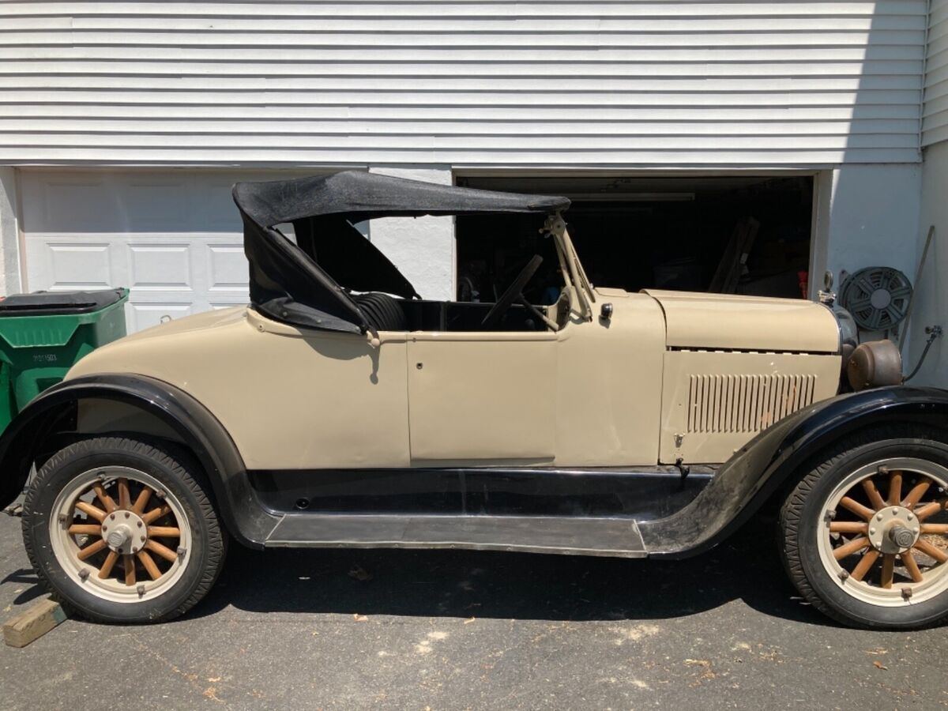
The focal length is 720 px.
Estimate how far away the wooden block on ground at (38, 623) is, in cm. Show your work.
Opposite edges: (4, 641), (62, 606)
Physical size ≈ 28.5 cm
Size in the image = √((62 - 4)² + (641 - 606)²) = 68 px
Depth = focal length × physical size / size in the image = 720 × 28.5 / 68 = 301.8 cm
